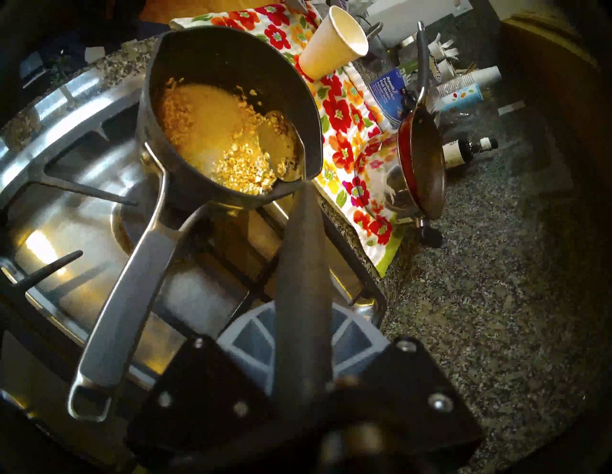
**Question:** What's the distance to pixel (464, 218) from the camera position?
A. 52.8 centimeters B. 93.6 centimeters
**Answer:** A

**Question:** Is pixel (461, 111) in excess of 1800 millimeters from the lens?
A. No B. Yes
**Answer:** A

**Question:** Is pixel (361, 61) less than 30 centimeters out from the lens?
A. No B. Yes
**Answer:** A

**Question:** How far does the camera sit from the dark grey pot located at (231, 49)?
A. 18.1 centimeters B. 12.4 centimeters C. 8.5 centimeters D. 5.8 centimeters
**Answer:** A

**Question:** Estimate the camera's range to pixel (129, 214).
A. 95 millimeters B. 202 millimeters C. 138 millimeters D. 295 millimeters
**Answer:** B

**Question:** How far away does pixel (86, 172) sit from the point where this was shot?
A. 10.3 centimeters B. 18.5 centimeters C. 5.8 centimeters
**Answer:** B

